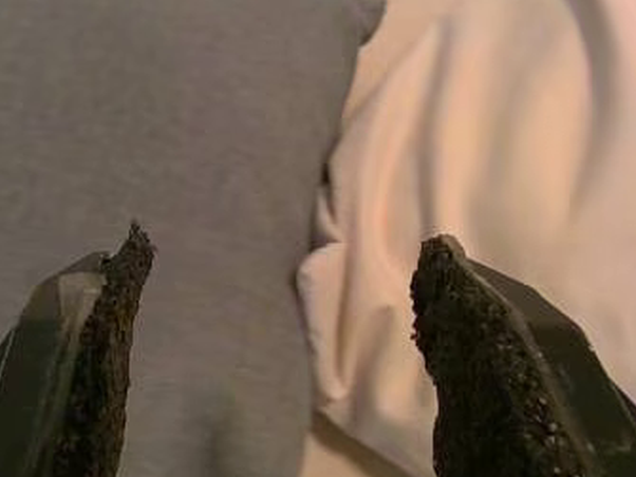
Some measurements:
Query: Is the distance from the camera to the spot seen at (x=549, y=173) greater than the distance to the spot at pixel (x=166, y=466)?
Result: yes
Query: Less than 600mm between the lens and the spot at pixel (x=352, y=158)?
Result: yes
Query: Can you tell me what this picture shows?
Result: Two dark, rough-textured gripper fingers are held apart over a smooth grey fabric on the left and a rumpled cream-pink fabric on the right.
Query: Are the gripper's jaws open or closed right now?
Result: The gripper is open.
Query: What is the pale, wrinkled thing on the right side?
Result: A piece of cream or pinkish fabric
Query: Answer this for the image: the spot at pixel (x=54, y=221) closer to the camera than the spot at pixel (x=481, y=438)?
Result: no
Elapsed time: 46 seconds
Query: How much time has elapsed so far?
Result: 46 seconds
